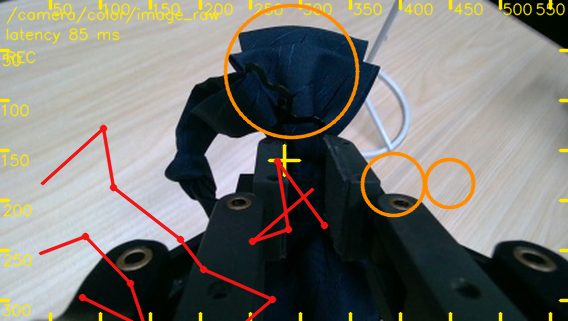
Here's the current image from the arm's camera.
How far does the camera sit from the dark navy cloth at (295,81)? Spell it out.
Four inches
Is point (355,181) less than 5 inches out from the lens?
Yes
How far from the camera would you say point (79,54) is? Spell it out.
Eleven inches
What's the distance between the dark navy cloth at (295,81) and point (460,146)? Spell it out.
Eleven inches
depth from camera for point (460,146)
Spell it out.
Twelve inches
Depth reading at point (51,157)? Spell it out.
Nine inches
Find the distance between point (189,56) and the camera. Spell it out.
Twelve inches
